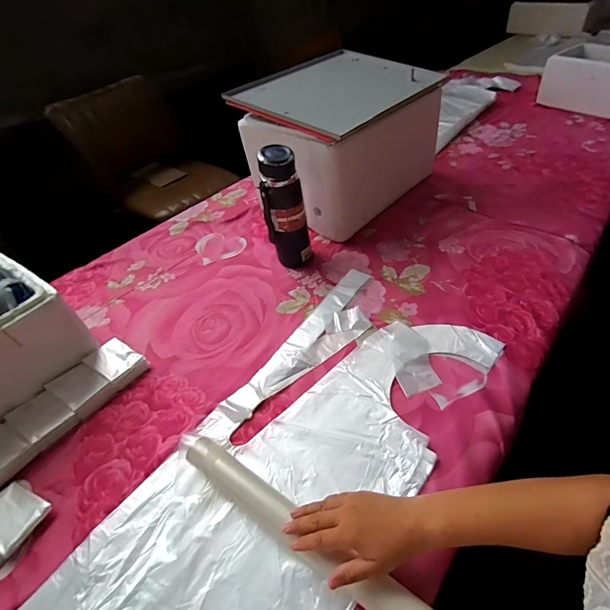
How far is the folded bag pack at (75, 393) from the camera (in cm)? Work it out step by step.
Endpoints: (45, 386), (113, 396)
Actual span ~ 11.6 cm
Span in pixels = sqrt((113 - 45)**2 + (396 - 386)**2) = 69 px
Focal length ~ 370 px
Depth = focal length * actual span / span in pixels = 370 * 11.6 / 69 = 62.2 cm
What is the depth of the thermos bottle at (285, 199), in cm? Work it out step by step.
Endpoints: (271, 144), (295, 269)
Actual span ~ 26.4 cm
Span in pixels = sqrt((295 - 271)**2 + (269 - 144)**2) = 127 px
Depth = focal length * actual span / span in pixels = 370 * 26.4 / 127 = 76.9 cm
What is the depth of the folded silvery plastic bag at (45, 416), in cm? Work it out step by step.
Endpoints: (20, 436), (62, 401)
Actual span ~ 8.7 cm
Span in pixels = sqrt((62 - 20)**2 + (436 - 401)**2) = 55 px
Depth = focal length * actual span / span in pixels = 370 * 8.7 / 55 = 58.5 cm
